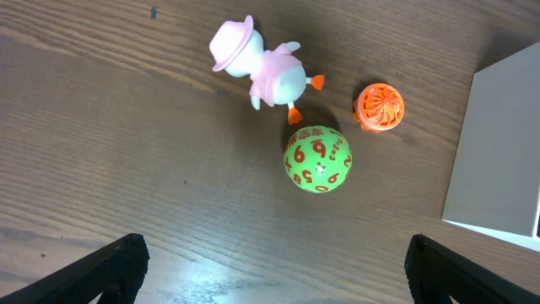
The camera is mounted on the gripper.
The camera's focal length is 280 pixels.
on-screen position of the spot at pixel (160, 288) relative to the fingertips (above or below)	Below
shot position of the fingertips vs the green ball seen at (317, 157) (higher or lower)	Lower
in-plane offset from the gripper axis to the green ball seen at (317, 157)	Right by 41 mm / down by 38 mm
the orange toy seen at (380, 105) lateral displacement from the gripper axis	Right by 116 mm
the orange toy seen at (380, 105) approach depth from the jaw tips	215 mm
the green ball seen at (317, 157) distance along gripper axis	145 mm
